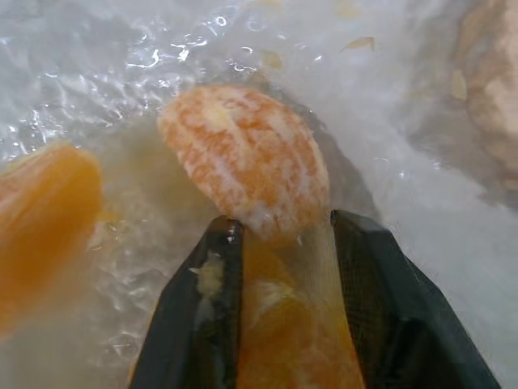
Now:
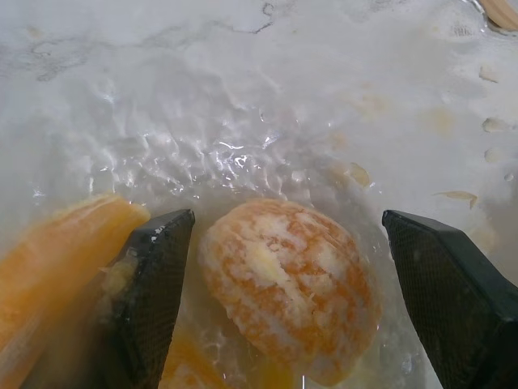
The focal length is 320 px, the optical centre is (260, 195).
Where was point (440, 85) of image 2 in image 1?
out of view
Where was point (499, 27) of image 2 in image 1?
out of view
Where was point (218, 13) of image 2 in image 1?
out of view
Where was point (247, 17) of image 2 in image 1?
out of view
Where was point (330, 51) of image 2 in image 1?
out of view
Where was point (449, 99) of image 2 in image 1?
out of view
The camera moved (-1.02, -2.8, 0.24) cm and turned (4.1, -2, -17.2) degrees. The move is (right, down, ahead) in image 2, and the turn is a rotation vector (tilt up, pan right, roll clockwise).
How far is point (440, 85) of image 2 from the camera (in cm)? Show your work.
Same point in image 1: out of view, so can't triangulate
Depth by eye ~ 14.4 cm
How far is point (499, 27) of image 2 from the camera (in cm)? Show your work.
Same point in image 1: out of view, so can't triangulate
Depth by eye ~ 16.2 cm
